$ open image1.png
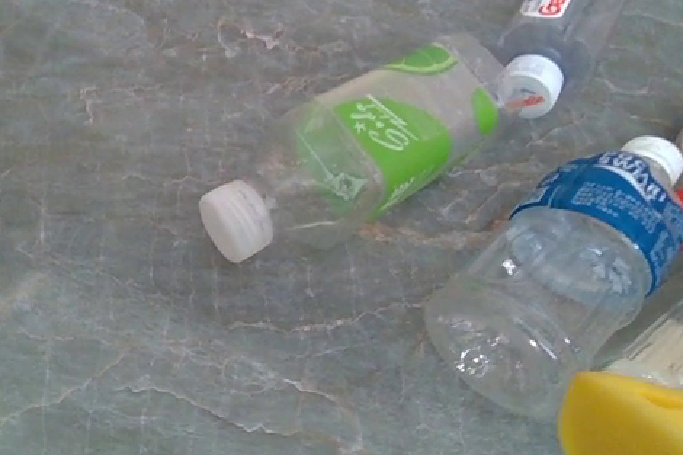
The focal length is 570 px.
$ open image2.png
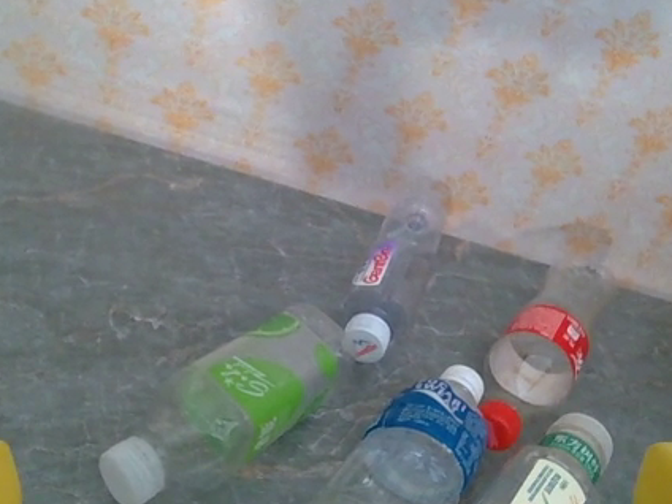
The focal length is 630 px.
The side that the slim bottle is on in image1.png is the right.
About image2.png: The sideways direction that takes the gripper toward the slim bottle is left.
